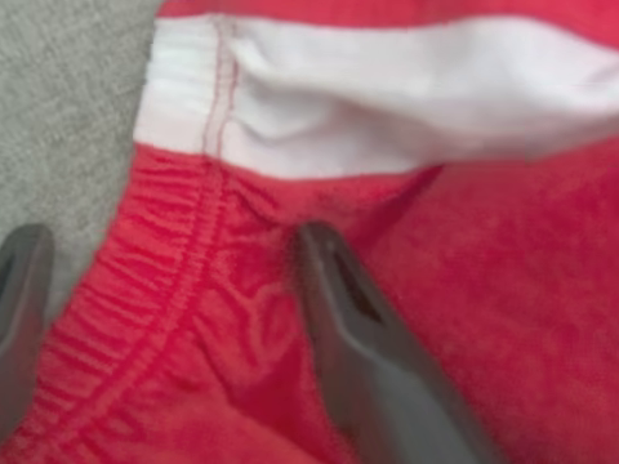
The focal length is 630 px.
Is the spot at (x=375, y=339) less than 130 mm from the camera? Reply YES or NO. YES
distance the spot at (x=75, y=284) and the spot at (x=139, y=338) approx 13 mm
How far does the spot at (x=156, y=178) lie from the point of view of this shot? I'd say 97 mm.
